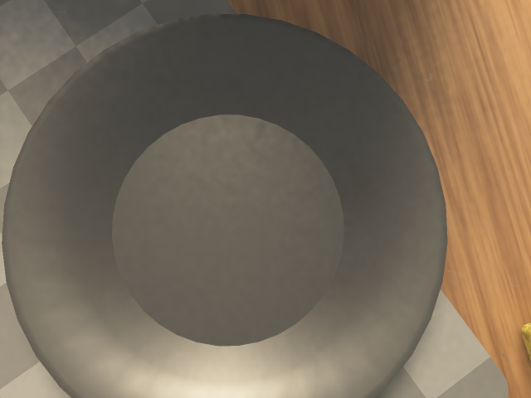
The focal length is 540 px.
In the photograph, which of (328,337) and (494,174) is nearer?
(328,337)

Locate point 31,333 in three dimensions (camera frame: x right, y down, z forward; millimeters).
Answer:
(-83, 48, 191)

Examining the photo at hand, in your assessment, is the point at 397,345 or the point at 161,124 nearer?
the point at 397,345

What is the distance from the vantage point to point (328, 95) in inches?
8.28

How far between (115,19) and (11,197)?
87mm

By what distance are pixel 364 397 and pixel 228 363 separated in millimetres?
51

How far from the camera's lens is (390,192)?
20.6cm

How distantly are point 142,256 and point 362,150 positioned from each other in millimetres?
96

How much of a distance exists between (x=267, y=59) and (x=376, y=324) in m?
0.110

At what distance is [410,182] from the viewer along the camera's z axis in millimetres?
203

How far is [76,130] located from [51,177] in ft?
0.067

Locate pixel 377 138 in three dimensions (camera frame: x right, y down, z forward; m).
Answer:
(0.043, -0.023, 0.207)

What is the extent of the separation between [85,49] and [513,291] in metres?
0.203

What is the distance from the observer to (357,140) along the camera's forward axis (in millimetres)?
210

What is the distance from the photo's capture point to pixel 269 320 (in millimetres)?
207

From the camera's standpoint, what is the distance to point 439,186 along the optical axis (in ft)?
0.653

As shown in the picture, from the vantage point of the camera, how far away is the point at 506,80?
22.8 centimetres

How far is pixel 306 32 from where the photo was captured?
0.206m

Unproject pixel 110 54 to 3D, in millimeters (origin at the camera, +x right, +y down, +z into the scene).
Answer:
(-59, -55, 205)

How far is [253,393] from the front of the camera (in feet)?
0.643
